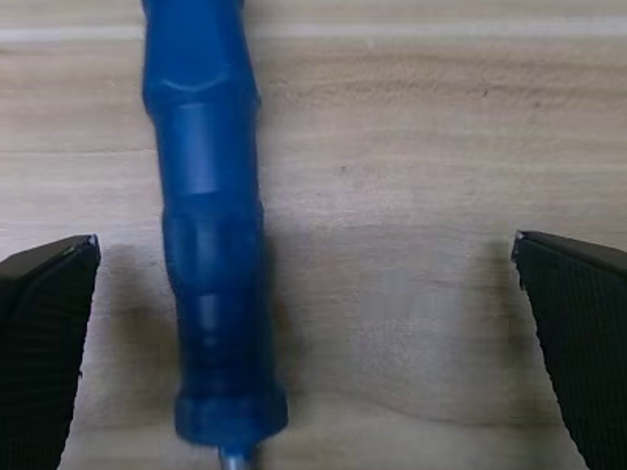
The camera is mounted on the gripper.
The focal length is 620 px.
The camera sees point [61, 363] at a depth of 83 millimeters.
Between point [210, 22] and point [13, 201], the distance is 53 millimeters.
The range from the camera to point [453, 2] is 126 millimeters.
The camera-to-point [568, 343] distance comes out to 91 millimeters.
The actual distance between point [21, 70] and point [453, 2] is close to 91 millimeters.
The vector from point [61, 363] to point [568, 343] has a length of 71 millimeters.
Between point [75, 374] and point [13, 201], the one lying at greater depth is point [13, 201].
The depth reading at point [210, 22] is 106 millimeters.
